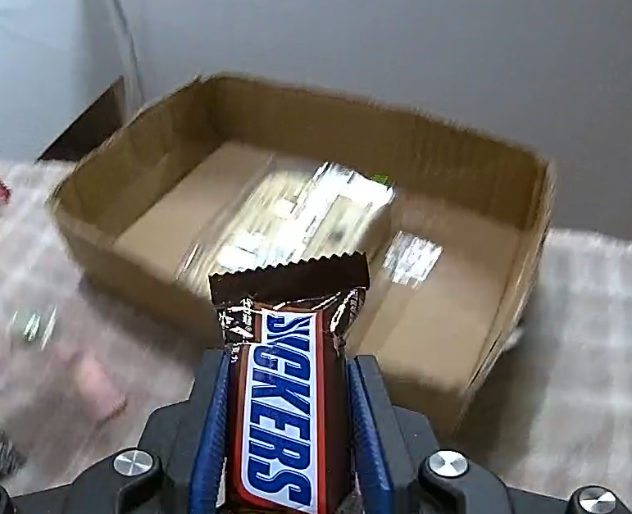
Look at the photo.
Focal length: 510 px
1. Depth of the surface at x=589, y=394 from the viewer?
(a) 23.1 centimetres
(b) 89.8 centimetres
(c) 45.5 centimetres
a
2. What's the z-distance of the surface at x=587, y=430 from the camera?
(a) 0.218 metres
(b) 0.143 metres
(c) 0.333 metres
a
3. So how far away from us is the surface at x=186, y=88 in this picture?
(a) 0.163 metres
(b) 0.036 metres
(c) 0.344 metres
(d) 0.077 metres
c
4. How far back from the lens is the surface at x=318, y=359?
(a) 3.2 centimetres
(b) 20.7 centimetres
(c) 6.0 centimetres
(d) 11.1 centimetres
d
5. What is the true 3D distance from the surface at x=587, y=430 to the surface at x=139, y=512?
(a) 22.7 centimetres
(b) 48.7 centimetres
a
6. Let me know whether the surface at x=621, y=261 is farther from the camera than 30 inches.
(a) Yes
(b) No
b
